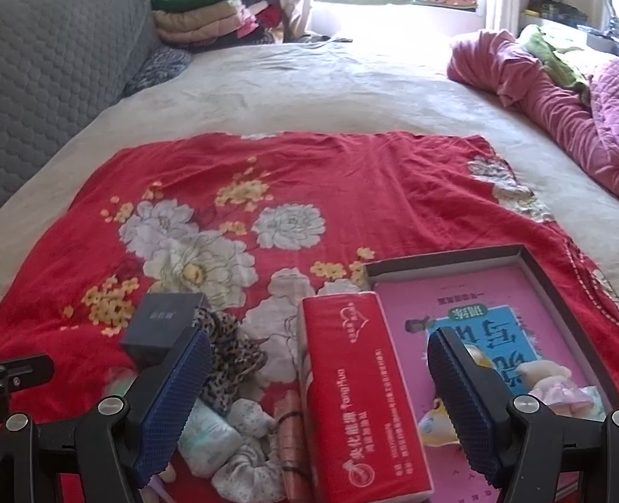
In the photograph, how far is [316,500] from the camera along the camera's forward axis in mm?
201

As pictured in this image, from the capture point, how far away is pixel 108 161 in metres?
0.660

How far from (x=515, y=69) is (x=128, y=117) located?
3.762 ft

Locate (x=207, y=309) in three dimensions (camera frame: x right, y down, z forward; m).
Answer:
(-0.095, 0.054, 0.325)

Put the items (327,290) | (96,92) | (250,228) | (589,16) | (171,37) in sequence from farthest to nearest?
(589,16) > (171,37) > (96,92) > (250,228) > (327,290)

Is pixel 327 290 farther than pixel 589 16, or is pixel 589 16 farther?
pixel 589 16

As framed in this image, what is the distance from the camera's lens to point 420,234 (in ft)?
1.578

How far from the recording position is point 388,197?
559 mm

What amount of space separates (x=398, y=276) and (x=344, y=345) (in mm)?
172

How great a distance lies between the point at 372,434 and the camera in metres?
0.214

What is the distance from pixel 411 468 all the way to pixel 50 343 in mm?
415

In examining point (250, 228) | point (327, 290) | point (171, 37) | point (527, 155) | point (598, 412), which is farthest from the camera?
point (171, 37)

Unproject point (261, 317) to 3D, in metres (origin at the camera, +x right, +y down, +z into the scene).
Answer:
(-0.053, 0.073, 0.391)

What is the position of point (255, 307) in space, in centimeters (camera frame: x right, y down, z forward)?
(-6.2, 6.4, 40.7)

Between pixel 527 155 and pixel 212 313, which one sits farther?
pixel 527 155

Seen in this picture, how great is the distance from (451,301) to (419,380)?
0.365 ft

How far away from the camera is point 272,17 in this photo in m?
2.047

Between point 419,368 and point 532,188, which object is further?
point 532,188

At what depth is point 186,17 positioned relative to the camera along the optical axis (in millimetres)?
1518

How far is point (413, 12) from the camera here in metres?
2.353

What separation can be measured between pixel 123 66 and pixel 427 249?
1.399m

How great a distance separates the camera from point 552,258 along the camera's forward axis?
419mm

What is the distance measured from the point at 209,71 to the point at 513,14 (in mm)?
2574
